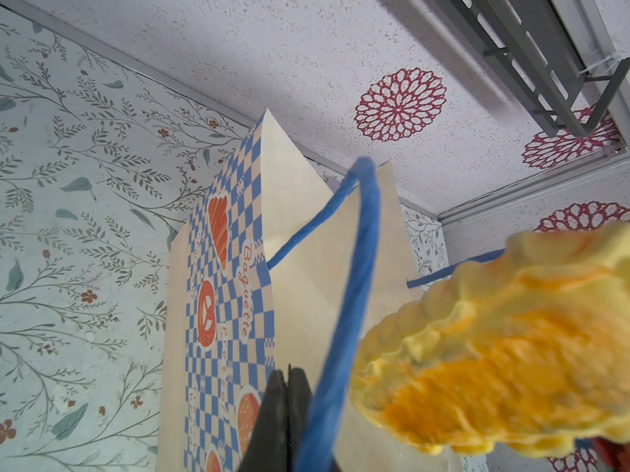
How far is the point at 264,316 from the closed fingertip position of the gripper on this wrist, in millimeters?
45

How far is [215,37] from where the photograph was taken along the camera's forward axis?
407 millimetres

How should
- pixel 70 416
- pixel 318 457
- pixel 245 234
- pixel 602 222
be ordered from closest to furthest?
pixel 318 457 < pixel 245 234 < pixel 70 416 < pixel 602 222

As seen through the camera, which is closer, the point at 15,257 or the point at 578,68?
the point at 15,257

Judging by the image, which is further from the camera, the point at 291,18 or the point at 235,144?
the point at 235,144

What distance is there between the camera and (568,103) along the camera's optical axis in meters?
0.465

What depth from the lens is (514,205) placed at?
79.9 cm

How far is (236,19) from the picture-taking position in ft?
1.273

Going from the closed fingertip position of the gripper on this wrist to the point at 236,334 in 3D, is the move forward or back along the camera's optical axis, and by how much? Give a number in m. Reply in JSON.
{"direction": "forward", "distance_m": 0.067}

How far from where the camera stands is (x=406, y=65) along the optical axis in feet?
1.556

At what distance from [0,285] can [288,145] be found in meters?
0.334

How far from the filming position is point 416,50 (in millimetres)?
451

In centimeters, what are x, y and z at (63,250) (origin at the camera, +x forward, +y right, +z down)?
(28.2, -29.6, 1.6)

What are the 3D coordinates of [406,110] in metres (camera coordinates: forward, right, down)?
(0.558, 0.184, -0.241)

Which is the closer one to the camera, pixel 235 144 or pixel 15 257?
pixel 15 257

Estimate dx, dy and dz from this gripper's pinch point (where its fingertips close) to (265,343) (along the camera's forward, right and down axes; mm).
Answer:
(39, -15, 1)

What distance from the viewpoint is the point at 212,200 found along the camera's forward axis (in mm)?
217

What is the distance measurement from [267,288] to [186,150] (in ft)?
1.218

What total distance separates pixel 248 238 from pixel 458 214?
2.918ft

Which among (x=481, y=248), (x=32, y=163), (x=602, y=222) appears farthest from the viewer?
(x=481, y=248)

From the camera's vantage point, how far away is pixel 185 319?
0.255m

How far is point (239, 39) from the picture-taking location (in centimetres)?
41.4

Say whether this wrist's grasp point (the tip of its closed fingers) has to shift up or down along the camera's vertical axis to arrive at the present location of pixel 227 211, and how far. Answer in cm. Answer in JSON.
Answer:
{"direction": "up", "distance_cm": 6.7}

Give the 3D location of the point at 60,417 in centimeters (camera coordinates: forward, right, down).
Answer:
(24.5, -26.0, 17.5)

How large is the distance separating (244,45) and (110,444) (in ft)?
1.770

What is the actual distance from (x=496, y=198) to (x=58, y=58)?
3.310ft

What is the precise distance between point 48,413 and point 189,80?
490 mm
